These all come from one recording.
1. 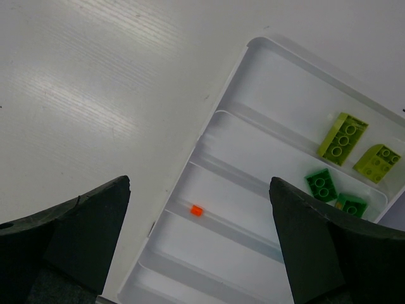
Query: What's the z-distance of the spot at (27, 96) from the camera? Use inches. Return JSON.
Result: {"estimate_in": 13.7}
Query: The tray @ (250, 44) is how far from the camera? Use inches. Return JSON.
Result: {"estimate_in": 11.7}
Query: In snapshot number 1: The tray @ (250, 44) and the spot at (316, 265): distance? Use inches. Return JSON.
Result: {"estimate_in": 10.7}
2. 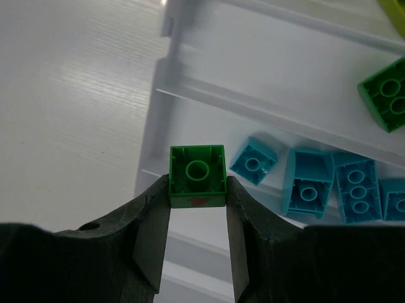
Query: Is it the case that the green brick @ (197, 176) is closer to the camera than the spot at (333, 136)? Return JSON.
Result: {"estimate": true}
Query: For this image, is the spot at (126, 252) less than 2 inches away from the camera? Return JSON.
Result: {"estimate": false}
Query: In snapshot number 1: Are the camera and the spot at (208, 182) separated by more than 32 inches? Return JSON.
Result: {"estimate": false}
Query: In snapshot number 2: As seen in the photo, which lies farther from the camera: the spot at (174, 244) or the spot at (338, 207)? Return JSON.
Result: {"estimate": "spot at (174, 244)"}
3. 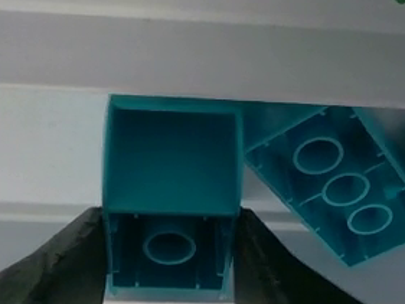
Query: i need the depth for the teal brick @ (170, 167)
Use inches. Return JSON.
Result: {"estimate_in": 5.3}
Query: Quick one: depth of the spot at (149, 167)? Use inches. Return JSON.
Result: {"estimate_in": 5.3}
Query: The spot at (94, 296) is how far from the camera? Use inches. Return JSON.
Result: {"estimate_in": 5.1}
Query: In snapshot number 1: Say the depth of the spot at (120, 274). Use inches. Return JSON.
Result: {"estimate_in": 16.8}
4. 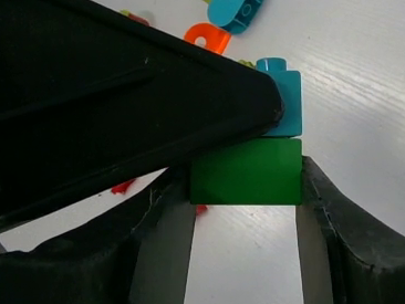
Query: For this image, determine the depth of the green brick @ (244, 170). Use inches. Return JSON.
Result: {"estimate_in": 5.2}
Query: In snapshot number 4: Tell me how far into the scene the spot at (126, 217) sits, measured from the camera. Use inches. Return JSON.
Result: {"estimate_in": 3.8}
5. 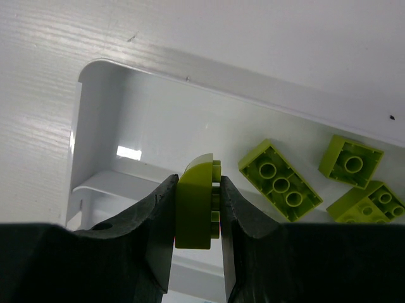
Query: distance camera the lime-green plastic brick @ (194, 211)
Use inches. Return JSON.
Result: {"estimate_in": 5.1}
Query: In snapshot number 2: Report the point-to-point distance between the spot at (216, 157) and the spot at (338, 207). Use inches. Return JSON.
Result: {"estimate_in": 6.2}
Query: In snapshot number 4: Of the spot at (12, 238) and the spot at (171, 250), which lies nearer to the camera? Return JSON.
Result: {"estimate": "spot at (171, 250)"}
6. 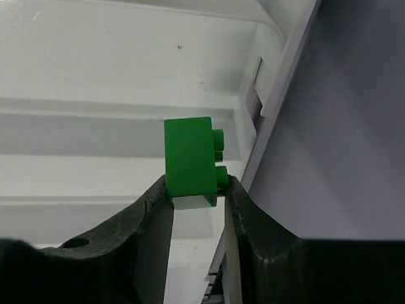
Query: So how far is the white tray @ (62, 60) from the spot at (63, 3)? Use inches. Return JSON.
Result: {"estimate_in": 1.1}
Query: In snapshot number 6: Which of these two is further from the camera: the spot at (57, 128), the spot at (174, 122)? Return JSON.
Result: {"estimate": "spot at (57, 128)"}
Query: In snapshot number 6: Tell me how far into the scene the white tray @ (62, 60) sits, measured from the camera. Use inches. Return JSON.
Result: {"estimate_in": 6.2}
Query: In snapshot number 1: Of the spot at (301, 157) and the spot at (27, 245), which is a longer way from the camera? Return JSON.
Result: {"estimate": "spot at (301, 157)"}
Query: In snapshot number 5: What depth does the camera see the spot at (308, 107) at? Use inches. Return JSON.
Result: {"estimate_in": 7.8}
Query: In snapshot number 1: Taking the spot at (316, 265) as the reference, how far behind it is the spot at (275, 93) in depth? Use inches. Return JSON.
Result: {"estimate_in": 9.7}
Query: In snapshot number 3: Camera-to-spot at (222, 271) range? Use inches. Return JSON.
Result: {"estimate_in": 5.7}
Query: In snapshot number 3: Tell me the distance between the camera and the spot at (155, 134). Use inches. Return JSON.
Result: {"estimate_in": 5.4}
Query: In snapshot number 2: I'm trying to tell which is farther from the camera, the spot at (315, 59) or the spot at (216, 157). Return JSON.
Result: {"estimate": "spot at (315, 59)"}
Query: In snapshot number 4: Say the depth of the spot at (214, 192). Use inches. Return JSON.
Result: {"estimate_in": 5.2}
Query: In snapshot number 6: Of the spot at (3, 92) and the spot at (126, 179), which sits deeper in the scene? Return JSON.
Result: {"estimate": "spot at (126, 179)"}
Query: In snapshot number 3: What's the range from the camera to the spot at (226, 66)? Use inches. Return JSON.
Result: {"estimate_in": 5.2}
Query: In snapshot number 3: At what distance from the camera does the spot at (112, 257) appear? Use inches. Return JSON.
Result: {"estimate_in": 5.6}
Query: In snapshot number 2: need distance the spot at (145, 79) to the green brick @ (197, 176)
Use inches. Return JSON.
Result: {"estimate_in": 5.3}
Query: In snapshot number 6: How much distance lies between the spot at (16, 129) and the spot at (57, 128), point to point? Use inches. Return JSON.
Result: {"estimate_in": 0.8}
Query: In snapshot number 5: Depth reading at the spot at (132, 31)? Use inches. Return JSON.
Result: {"estimate_in": 7.5}
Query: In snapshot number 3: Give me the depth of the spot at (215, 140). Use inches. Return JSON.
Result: {"estimate_in": 5.4}
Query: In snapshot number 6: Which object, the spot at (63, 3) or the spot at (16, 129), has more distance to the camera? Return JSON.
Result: {"estimate": "spot at (16, 129)"}
